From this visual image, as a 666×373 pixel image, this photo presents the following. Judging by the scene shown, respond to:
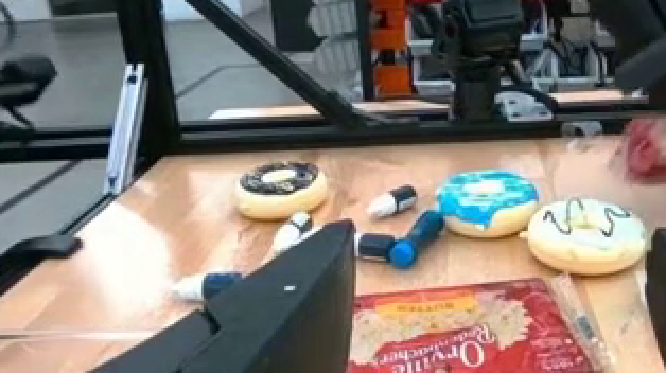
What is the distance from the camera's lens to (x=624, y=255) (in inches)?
17.88

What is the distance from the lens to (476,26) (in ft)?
2.228

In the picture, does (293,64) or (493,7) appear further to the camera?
(293,64)

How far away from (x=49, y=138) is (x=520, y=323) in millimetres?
650

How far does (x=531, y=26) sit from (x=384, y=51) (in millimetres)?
782

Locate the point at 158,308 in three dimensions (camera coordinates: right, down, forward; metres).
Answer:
(-0.117, 0.083, 0.500)

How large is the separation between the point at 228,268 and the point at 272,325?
47.4 centimetres

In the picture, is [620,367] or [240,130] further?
[240,130]

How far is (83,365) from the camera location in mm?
447

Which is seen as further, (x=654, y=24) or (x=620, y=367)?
(x=654, y=24)

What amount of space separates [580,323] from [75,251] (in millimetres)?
408

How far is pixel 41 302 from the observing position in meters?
0.528

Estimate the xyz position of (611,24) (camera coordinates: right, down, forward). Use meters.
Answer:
(0.218, -0.127, 0.505)

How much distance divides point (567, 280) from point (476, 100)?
0.325 m

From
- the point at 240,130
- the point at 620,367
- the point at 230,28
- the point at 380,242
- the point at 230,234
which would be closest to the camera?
the point at 620,367

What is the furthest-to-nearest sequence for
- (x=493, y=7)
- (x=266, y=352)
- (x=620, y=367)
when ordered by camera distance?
(x=493, y=7) > (x=620, y=367) > (x=266, y=352)

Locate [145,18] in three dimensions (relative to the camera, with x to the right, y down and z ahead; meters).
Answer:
(-0.197, -0.181, 0.755)

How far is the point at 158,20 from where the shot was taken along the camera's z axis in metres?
0.764

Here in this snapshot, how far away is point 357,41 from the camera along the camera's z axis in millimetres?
2892

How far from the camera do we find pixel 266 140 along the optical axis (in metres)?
0.789

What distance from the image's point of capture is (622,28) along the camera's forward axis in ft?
1.642

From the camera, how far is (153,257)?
0.575 metres

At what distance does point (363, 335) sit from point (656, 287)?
32.3cm
